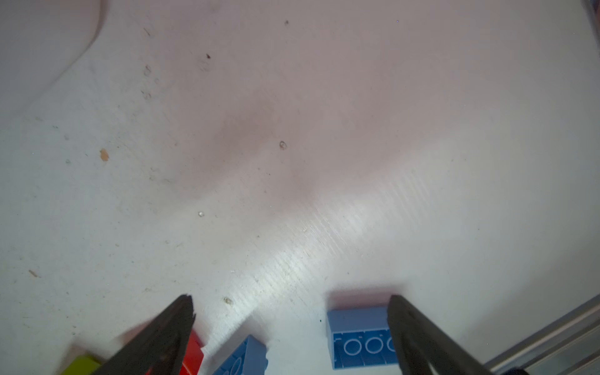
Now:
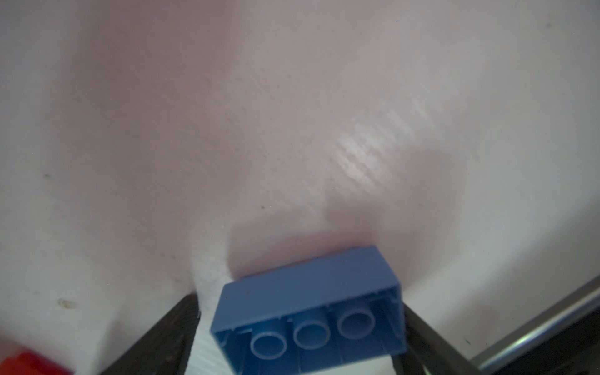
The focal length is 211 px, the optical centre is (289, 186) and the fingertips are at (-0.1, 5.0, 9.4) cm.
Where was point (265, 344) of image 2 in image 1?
[351, 346]
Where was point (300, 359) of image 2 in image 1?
[363, 358]
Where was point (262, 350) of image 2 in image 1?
[348, 349]
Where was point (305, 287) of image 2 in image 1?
[370, 320]
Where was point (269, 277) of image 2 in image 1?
[349, 312]
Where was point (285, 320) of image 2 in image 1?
[363, 334]
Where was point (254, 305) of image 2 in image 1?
[346, 324]
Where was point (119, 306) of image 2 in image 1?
[254, 308]
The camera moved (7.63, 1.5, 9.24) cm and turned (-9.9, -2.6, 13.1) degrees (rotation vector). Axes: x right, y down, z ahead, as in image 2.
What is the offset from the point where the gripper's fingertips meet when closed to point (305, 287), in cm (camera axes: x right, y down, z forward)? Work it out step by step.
Same point in image 1: (370, 320)
Lens distortion: small
With the camera's turn undone = (370, 320) rotated by (9.9, 2.6, -13.1) degrees = (397, 255)
Disparity in x = 397 − 305 = 92 px
Pixels from centre = 397 − 289 = 108 px
Depth = (focal length × move right − pixels from centre × move ahead) ÷ disparity = (211 × 7.63 − 108 × 9.24) ÷ 92 = (1609.93 − 997.92) ÷ 92 = 612.01 ÷ 92 = 6.7 cm
Right of the camera ≈ 0.5 cm
Down from the camera ≈ 3.0 cm
Offset = (right, down, depth) − fingertips = (0.5, 3.0, 6.7) − (-0.1, 5.0, 9.4) = (0.6, -2.0, -2.7) cm
Between the fingers? no
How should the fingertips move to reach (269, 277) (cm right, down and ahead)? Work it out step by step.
Same point in image 1: (349, 312)
Lens distortion: small
With the camera's turn undone = (349, 312) rotated by (9.9, 2.6, -13.1) degrees = (376, 252)
Disparity in x = 376 − 269 = 107 px
Pixels from centre = 376 − 289 = 87 px
Depth = (focal length × move right − pixels from centre × move ahead) ÷ disparity = (211 × 7.63 − 87 × 9.24) ÷ 107 = (1609.93 − 803.88) ÷ 107 = 806.05 ÷ 107 = 7.5 cm
Right of the camera = (x − centre x) × depth ÷ focal length = (269 − 289) × 7.5 ÷ 211 = -0.7 cm
Down from the camera = (y − centre y) × depth ÷ focal length = (277 − 186) × 7.5 ÷ 211 = 3.2 cm
Offset = (right, down, depth) − fingertips = (-0.7, 3.2, 7.5) − (-0.1, 5.0, 9.4) = (-0.6, -1.8, -1.9) cm
Between the fingers? no
